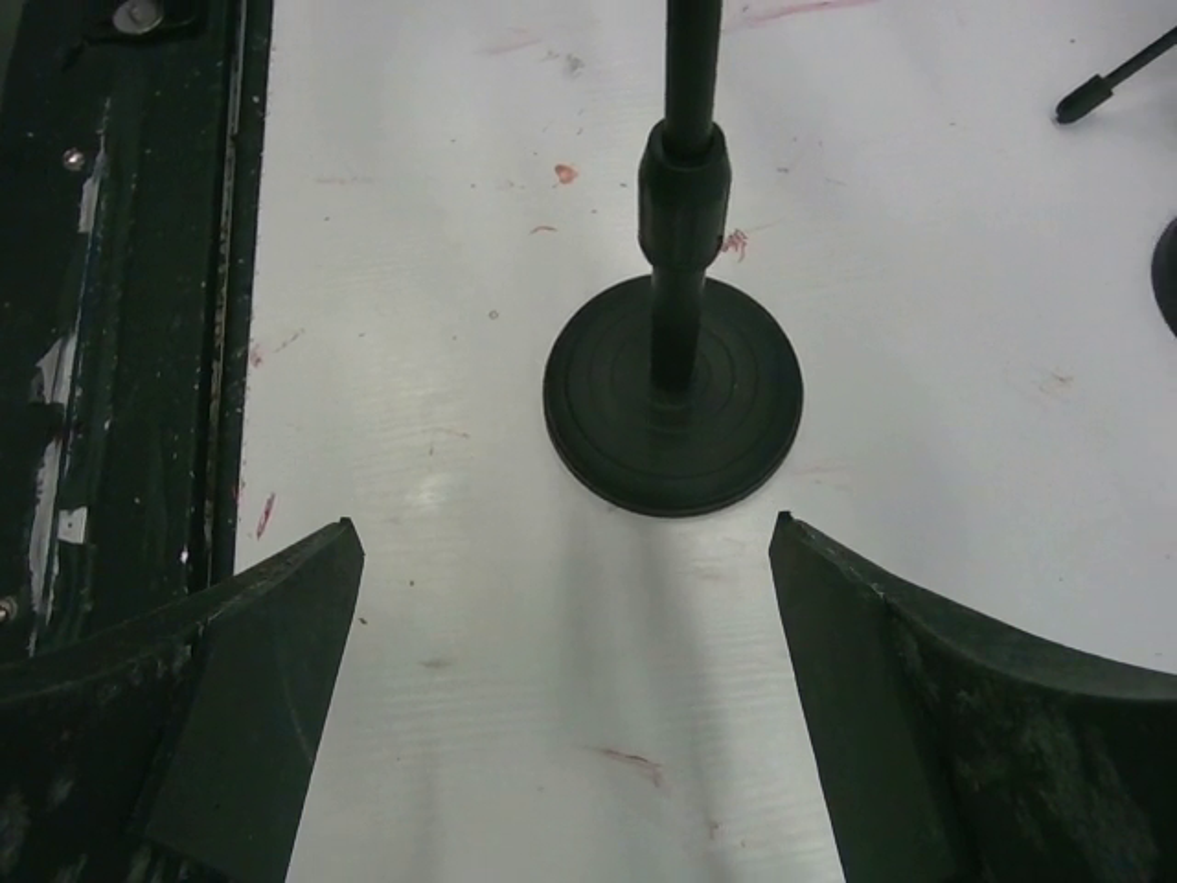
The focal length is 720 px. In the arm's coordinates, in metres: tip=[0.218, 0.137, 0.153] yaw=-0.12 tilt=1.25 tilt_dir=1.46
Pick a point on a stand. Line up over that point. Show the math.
Stand: at (672, 381)
Going straight down, the gripper lands at: (596, 630)
Error right in the picture ≈ 0.033 m
Error up in the picture ≈ 0.095 m
Picture right, in the arm's axes = (cos(yaw), sin(yaw)) = (cos(-0.12), sin(-0.12)) = (0.993, -0.120)
Picture up, in the arm's axes = (-sin(yaw), cos(yaw)) = (0.120, 0.993)
Move = error right × picture right + error up × picture up = 0.033 × (0.993, -0.120) + 0.095 × (0.120, 0.993) = (0.044, 0.090) m
Goal = tip + move = (0.218, 0.137) + (0.044, 0.090) = (0.262, 0.227) m
Length of the move = √(0.044² + 0.090²) = 0.100 m
Lined up before the move (within 0.02 m)? 0.100 ≥ 0.02, so no
